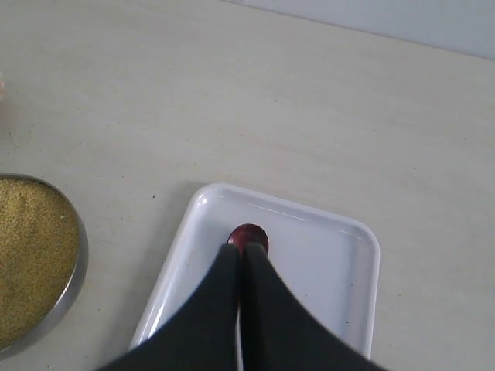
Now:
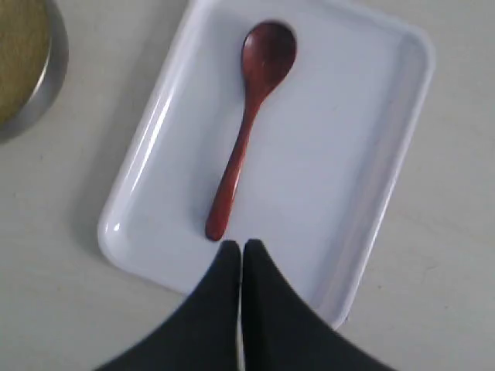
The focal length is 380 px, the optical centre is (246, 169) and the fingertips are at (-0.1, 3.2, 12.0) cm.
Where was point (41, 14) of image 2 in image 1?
[72, 235]
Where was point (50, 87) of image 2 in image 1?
[71, 294]
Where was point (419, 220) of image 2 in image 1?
out of view
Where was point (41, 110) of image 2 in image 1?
[58, 318]
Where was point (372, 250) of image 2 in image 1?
out of view
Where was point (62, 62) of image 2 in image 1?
[83, 271]
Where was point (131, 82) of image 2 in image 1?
[136, 283]
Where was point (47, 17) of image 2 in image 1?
[76, 238]
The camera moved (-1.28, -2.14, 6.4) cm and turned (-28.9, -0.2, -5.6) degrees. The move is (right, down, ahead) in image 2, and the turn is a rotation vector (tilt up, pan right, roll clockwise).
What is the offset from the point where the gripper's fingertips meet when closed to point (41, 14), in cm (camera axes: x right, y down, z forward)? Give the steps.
Same point in image 1: (72, 235)
Lens distortion: small
With the camera's turn undone = (72, 235) rotated by (28.9, 0.2, 5.6) degrees = (68, 19)
Disparity in x = 68 - 41 = 27 px
Pixels from centre = 68 - 246 = -178 px
Depth = (focal length * move right - pixels from centre * move ahead) / disparity = (380 * (-1.28) - (-178) * 6.4) / 27 = (-486.4 - (-1139.2)) / 27 = 652.8 / 27 = 24.2 cm
Right of the camera ≈ -12.9 cm
Down from the camera ≈ -9.8 cm
From the fingertips = (right, down, depth) - fingertips = (-12.9, -9.8, 24.2) - (-0.1, 3.2, 12.0) = (-12.8, -13.0, 12.2) cm
Between the fingers? no
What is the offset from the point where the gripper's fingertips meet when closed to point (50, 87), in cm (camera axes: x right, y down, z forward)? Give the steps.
Same point in image 1: (71, 294)
Lens distortion: small
With the camera's turn undone = (71, 294) rotated by (28.9, 0.2, 5.6) degrees = (75, 80)
Disparity in x = 75 - 50 = 25 px
Pixels from centre = 75 - 246 = -171 px
Depth = (focal length * move right - pixels from centre * move ahead) / disparity = (380 * (-1.28) - (-171) * 6.4) / 25 = (-486.4 - (-1094.4)) / 25 = 608 / 25 = 24.3 cm
Right of the camera ≈ -12.4 cm
Down from the camera ≈ -5.2 cm
From the fingertips = (right, down, depth) - fingertips = (-12.4, -5.2, 24.3) - (-0.1, 3.2, 12.0) = (-12.3, -8.4, 12.3) cm
Between the fingers? no
